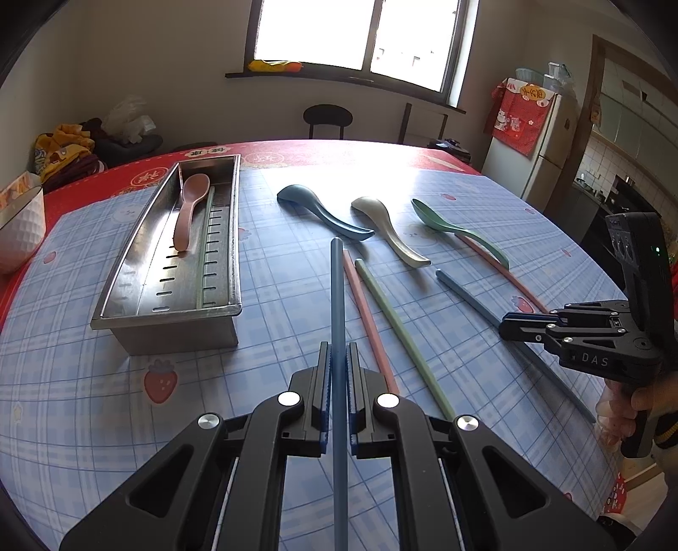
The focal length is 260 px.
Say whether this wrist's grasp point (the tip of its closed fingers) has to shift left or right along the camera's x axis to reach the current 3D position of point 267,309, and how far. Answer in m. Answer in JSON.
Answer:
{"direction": "left", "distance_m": 0.049}

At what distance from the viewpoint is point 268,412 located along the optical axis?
0.239 ft

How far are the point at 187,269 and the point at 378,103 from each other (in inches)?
58.39

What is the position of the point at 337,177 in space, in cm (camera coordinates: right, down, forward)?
(0.0, -16.4, 38.8)

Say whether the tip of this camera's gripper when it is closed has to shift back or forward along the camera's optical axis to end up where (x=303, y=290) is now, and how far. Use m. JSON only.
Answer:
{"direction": "forward", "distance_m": 0.069}

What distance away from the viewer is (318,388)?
0.087 m

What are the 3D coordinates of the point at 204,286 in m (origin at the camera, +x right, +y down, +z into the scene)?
(-0.103, 0.003, 0.185)

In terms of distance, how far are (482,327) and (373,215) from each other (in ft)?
0.539

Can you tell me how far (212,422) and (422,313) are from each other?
0.171 m

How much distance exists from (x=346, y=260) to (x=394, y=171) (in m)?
0.321

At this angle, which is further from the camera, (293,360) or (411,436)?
(293,360)

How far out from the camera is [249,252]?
22.4 cm

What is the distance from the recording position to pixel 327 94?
3.567 feet

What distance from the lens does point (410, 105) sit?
1.286m

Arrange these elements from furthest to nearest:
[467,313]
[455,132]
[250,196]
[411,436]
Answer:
[455,132], [250,196], [467,313], [411,436]

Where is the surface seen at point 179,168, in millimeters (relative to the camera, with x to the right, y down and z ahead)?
(-217, -156, 289)

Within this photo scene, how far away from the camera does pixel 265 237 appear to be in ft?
0.800

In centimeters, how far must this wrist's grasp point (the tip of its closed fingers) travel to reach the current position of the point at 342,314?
2.4

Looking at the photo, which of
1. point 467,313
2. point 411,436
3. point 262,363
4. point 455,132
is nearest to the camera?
point 411,436

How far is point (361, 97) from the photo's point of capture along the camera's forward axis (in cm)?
116.4

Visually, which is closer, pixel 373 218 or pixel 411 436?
pixel 411 436

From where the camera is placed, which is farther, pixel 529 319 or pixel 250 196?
pixel 250 196

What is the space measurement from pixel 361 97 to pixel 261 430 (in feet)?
5.014

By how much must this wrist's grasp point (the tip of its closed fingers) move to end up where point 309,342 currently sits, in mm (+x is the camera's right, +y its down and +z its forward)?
(-18, 4, 35)

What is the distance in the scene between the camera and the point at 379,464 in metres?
0.112

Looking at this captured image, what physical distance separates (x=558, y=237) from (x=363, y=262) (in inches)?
19.54

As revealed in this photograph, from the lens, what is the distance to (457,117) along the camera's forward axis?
57.02 inches
